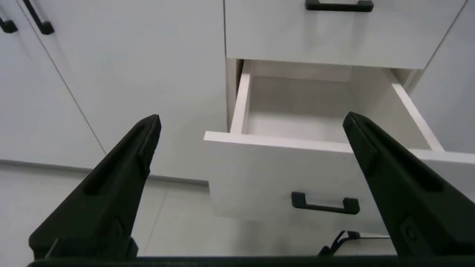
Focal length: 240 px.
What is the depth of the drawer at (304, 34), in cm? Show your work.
Physical span ≈ 37.9 cm
Opposite edges: (225, 34), (444, 34)
Apparent span = 444 − 225 = 219 px
Depth = focal length × physical span / apparent span = 240 × 37.9 / 219 = 41.5 cm
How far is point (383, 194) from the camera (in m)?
0.10
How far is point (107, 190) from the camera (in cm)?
8.2
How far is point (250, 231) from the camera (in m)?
0.77
